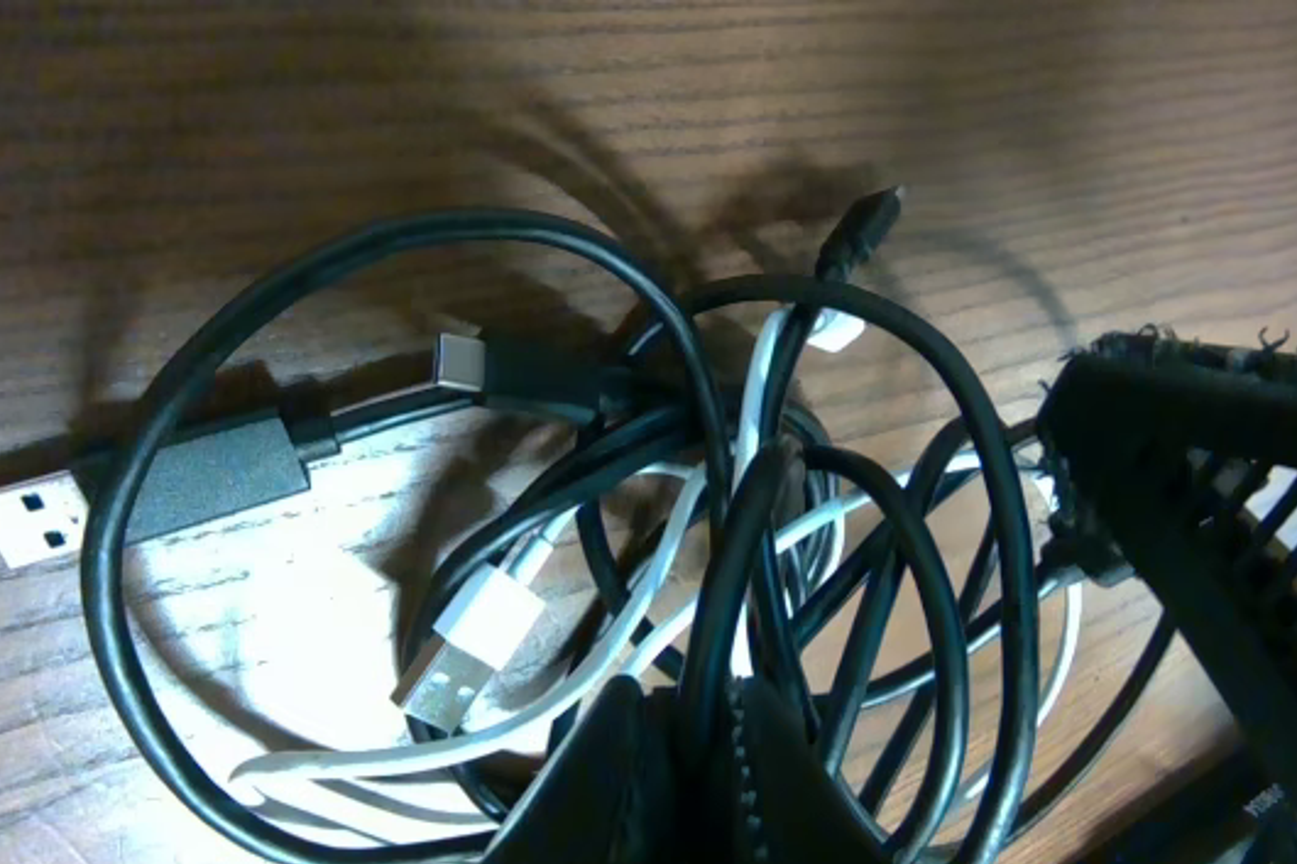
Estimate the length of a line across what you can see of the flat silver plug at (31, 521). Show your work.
Physical span ≈ 1.1 cm
Opposite edges: (21, 483), (42, 559)
Apparent span = sqrt((42 - 21)^2 + (559 - 483)^2) = 79 px
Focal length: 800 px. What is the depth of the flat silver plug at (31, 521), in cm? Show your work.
Distance from the camera = focal length * physical span / apparent span = 800 * 1.1 / 79 = 11.1 cm
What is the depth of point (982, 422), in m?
0.128
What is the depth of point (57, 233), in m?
0.102
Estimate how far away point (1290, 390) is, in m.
0.100
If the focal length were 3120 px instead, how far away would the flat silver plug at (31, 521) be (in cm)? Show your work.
Distance from the camera = focal length * physical span / apparent span = 3120 * 1.1 / 79 = 43.4 cm
